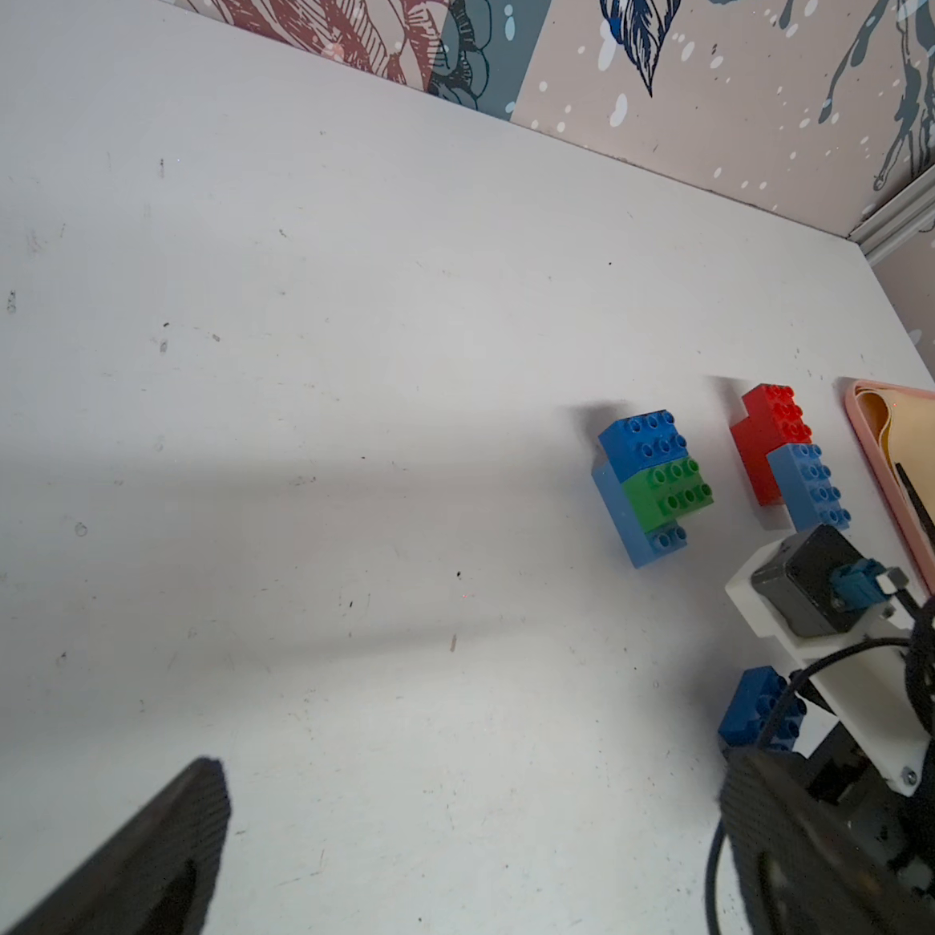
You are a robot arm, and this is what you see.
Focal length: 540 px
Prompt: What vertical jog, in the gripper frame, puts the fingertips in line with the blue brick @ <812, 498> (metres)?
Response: Go 0.101 metres down.

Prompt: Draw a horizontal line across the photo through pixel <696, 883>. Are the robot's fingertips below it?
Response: No.

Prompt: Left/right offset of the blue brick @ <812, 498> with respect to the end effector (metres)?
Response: Should be 0.242 metres to the right.

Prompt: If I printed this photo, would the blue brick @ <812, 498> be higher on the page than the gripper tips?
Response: Yes.

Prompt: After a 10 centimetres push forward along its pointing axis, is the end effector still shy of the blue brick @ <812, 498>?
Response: Yes.

